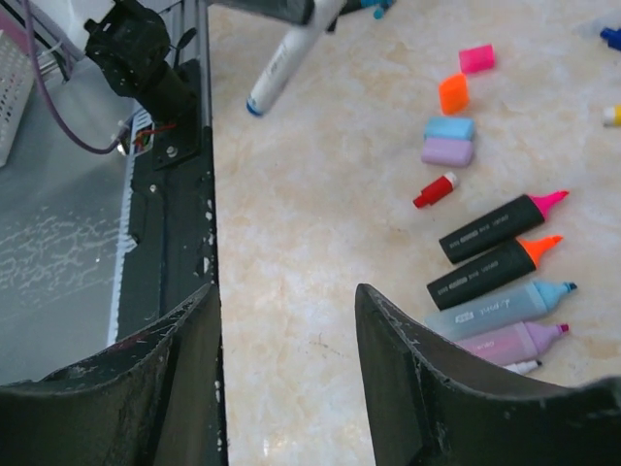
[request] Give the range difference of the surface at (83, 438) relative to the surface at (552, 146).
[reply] -11.7 inches
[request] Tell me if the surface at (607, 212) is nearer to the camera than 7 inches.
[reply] nope
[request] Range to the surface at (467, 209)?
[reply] 13.8 inches
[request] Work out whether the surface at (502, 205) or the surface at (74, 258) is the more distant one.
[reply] the surface at (74, 258)
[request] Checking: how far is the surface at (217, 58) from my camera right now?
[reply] 24.0 inches
